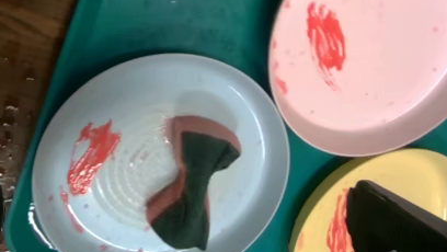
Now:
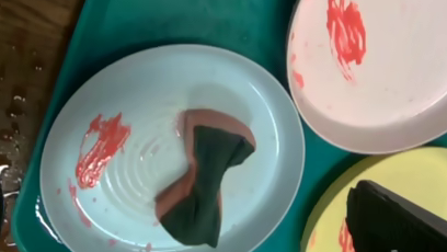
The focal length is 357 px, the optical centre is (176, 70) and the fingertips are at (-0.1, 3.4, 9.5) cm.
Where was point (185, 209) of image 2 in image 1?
[175, 214]
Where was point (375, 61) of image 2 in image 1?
[355, 67]
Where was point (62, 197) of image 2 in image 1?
[55, 204]
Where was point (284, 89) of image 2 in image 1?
[267, 95]
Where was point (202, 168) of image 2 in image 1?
[190, 173]
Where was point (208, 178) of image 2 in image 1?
[196, 182]
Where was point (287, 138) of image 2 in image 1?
[272, 143]
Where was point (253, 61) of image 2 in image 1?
[237, 69]
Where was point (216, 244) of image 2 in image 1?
[205, 248]
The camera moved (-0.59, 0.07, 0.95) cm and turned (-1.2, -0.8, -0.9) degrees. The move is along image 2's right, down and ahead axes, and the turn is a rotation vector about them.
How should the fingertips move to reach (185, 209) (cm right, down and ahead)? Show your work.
Same point in image 1: (175, 214)
Lens distortion: small
Corrected for the turn = (175, 214) rotated by (1.2, 0.8, 0.9) degrees = (178, 205)
Shift in x = 178 - 185 = -7 px, too small to triangulate
Depth by eye ≈ 25.4 cm
Right of the camera = (x - centre x) · depth / focal length = (185 - 176) · 25.4 / 357 = 0.6 cm
Down from the camera = (y - centre y) · depth / focal length = (209 - 70) · 25.4 / 357 = 9.9 cm
Offset = (right, down, depth) - fingertips = (0.6, 9.9, 25.4) - (-0.1, 3.4, 9.5) = (0.7, 6.5, 15.9) cm
Would the fingertips close on that exact spot? no
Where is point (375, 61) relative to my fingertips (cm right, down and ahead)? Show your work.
Same point in image 1: (355, 67)
Lens distortion: small
Corrected for the turn = (355, 67) rotated by (1.2, 0.8, 0.9) degrees = (361, 62)
Shift in x = 361 - 375 = -14 px
Pixels from centre = 361 - 176 = 185 px
Depth = (focal length · move right - pixels from centre · move ahead) / shift = (357 · (-0.59) - 185 · 0.95) / (-14) = (-210.63 - 175.75) / (-14) = -386.38 / (-14) = 27.6 cm
Right of the camera = (x - centre x) · depth / focal length = (375 - 176) · 27.6 / 357 = 15.4 cm
Down from the camera = (y - centre y) · depth / focal length = (61 - 70) · 27.6 / 357 = -0.7 cm
Offset = (right, down, depth) - fingertips = (15.4, -0.7, 27.6) - (-0.1, 3.4, 9.5) = (15.5, -4.1, 18.1) cm
Would the fingertips close on that exact spot? no
